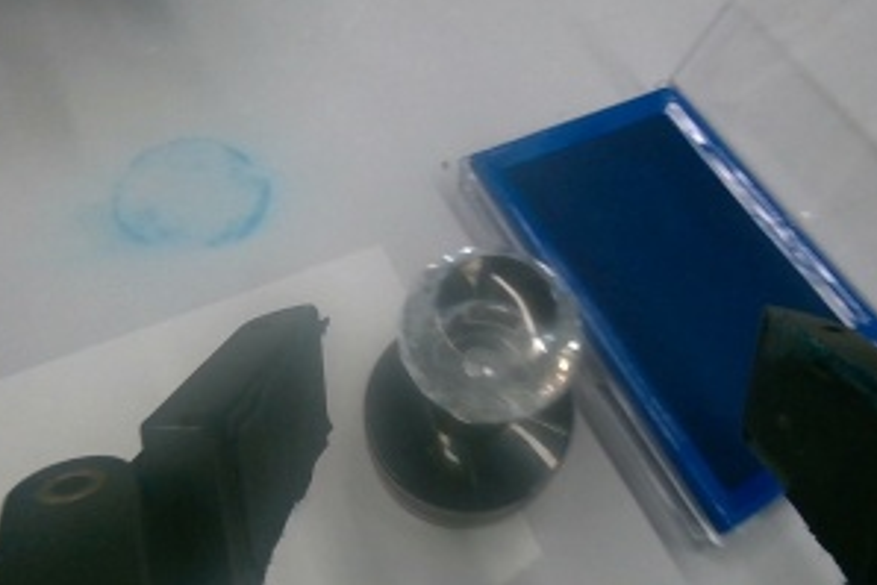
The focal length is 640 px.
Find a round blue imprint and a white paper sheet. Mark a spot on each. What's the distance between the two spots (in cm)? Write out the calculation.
Round blue imprint: at (192, 198), depth ≈ 20.4 cm
White paper sheet: at (375, 571), depth ≈ 16.0 cm
Gap in the image plane ≈ 12.2 cm
Depth gap = 20.4 - 16.0 = 4.4 cm
Total distance = sqrt(gap in the image plane^2 + depth gap^2) = sqrt(12.2^2 + 4.4^2) = 13.0 cm
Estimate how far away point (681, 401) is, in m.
0.17
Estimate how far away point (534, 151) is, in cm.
20.8
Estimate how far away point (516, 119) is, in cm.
23.4
